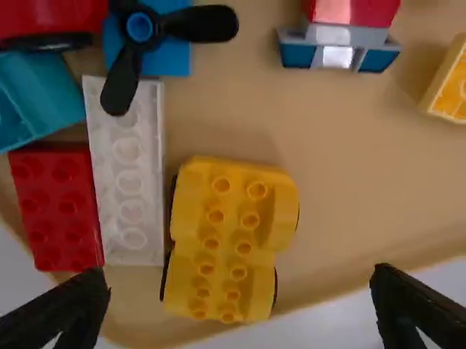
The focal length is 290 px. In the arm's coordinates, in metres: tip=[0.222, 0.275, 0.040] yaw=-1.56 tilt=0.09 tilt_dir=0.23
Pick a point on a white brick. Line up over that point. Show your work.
White brick: pixel (129, 175)
Spot straight below the gripper: (242, 214)
Gap right in the picture ≈ -0.054 m
Gap up in the picture ≈ 0.019 m
Picture right, in the arm's axes = (cos(yaw), sin(yaw)) = (cos(-1.56), sin(-1.56)) = (0.011, -1.000)
Picture up, in the arm's axes = (-sin(yaw), cos(yaw)) = (1.000, 0.011)
Move = gap right × picture right + gap up × picture up = -0.054 × (0.011, -1.000) + 0.019 × (1.000, 0.011) = (0.018, 0.054) m
New position = tip + move = (0.222, 0.275) + (0.018, 0.054) = (0.240, 0.329) m
Distance to move = √(0.018² + 0.054²) = 0.057 m
Lined up already (within 0.02 m)? 0.057 ≥ 0.02, so no
